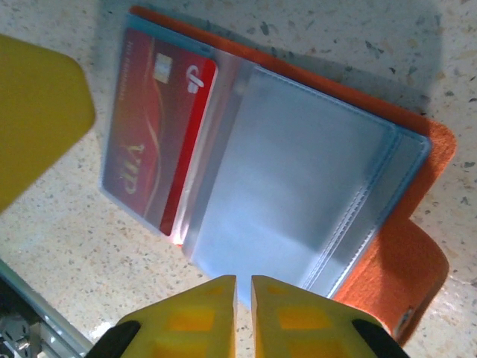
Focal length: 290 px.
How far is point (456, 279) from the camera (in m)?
0.097
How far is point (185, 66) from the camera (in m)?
0.118
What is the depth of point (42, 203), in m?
0.231
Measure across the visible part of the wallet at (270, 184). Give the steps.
True size: about 15.1 cm
Edges: (111, 124), (438, 247)
Size in pixels = sqrt((438 - 111)^2 + (247 - 124)^2) = 349 px
